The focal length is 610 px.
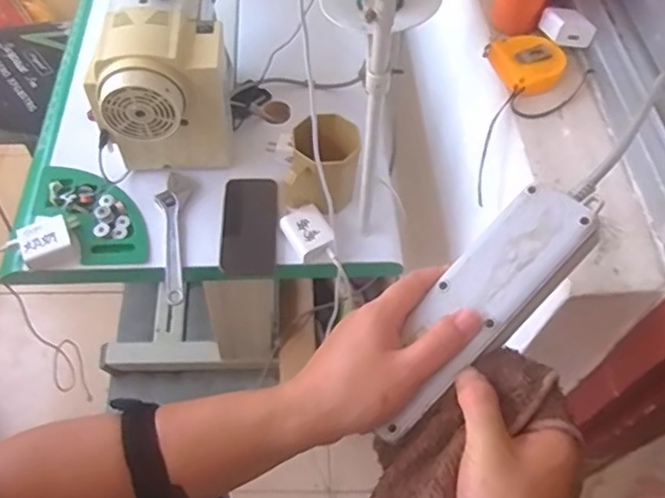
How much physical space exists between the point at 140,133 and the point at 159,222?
4.88 inches

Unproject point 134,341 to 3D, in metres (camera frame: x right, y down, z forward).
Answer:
(-0.486, 0.225, 1.455)

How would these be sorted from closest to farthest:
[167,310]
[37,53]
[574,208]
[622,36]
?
[574,208], [622,36], [37,53], [167,310]

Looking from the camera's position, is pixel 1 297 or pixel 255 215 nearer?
pixel 255 215

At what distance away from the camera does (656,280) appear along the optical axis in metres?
0.541

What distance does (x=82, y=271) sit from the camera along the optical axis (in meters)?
0.759

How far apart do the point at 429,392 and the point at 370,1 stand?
326 mm

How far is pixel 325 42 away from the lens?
3.333ft

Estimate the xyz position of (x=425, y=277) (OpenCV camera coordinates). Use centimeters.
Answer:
(6.2, 1.8, 42.5)

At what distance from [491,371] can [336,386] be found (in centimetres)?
9.6

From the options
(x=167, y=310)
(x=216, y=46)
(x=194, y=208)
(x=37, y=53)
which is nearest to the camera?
(x=216, y=46)

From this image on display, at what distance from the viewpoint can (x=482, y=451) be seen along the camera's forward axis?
357 mm

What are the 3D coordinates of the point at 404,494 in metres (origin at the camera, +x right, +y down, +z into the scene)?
(0.041, 0.143, 0.373)

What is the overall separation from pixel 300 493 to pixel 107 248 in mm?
827

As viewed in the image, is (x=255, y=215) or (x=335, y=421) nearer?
(x=335, y=421)

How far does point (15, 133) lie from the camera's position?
127.6 cm

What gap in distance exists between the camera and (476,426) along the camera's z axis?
363 mm

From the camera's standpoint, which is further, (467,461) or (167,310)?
(167,310)

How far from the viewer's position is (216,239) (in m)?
0.778

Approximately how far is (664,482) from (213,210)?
2.790 feet

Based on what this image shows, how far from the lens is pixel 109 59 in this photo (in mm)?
659

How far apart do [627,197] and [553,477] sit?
31.9 centimetres

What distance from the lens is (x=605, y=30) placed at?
658mm
